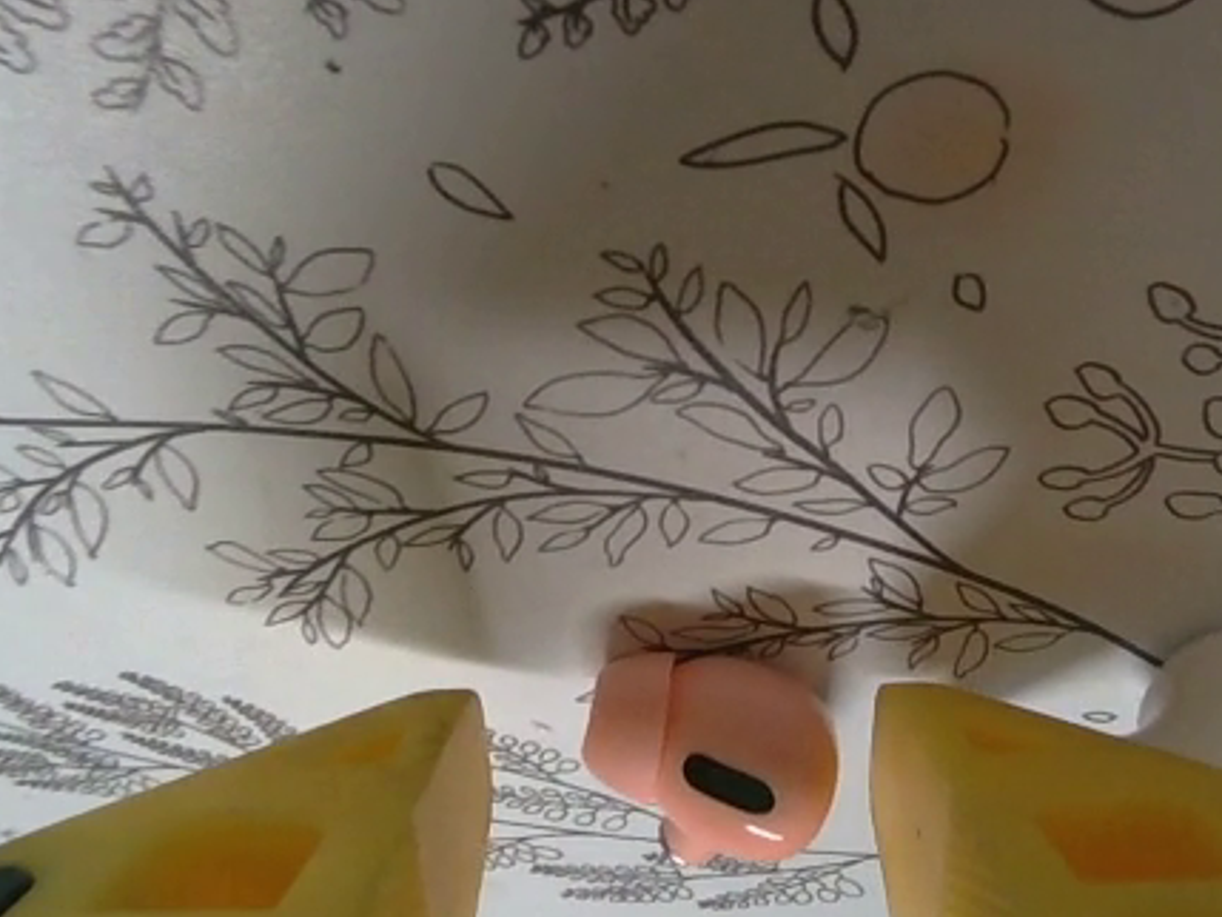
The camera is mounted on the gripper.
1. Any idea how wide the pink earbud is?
0.021 m
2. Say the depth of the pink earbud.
0.090 m
